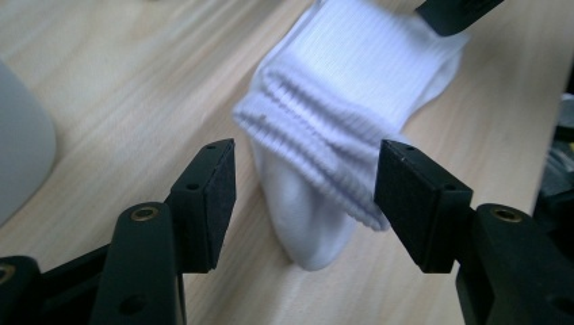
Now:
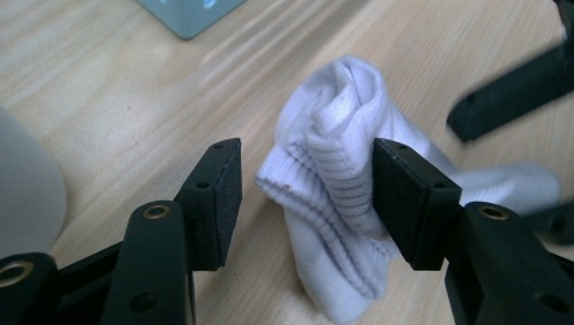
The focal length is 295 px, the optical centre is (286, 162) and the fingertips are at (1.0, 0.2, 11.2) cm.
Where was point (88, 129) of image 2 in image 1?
[71, 79]
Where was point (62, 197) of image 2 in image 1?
[52, 139]
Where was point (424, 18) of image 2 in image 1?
out of view
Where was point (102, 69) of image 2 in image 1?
[79, 27]
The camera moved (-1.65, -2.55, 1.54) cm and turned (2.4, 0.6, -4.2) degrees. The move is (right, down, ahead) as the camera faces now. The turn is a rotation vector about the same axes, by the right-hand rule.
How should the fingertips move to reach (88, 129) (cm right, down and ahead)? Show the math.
In image 1: (71, 79)
Lens distortion: small
Corrected for the turn = (71, 79) rotated by (-2.4, -0.6, 4.2) degrees = (75, 76)
Disparity in y = 76 − 129 = -53 px
Pixels from centre = 76 − 162 = -86 px
Depth = (focal length × move down − pixels from centre × move ahead) ÷ disparity = (295 × (-2.55) − (-86) × 1.54) ÷ (-53) = (-752.25 − (-132.44)) ÷ (-53) = -619.81 ÷ (-53) = 11.7 cm
Right of the camera = (x − centre x) × depth ÷ focal length = (88 − 286) × 11.7 ÷ 295 = -7.9 cm
Down from the camera = (y − centre y) × depth ÷ focal length = (129 − 162) × 11.7 ÷ 295 = -1.3 cm
Offset = (right, down, depth) − fingertips = (-7.9, -1.3, 11.7) − (1.0, 0.2, 11.2) = (-8.9, -1.5, 0.5) cm
Between the fingers? no
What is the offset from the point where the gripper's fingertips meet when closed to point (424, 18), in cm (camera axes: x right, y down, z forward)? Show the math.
In image 1: out of view, so can't triangulate
Depth ≈ 20.1 cm
Right of the camera ≈ 9.5 cm
Down from the camera ≈ -10.0 cm
Offset = (right, down, depth) − fingertips = (9.5, -10.0, 20.1) − (1.0, 0.2, 11.2) = (8.5, -10.2, 8.9) cm
Between the fingers? no
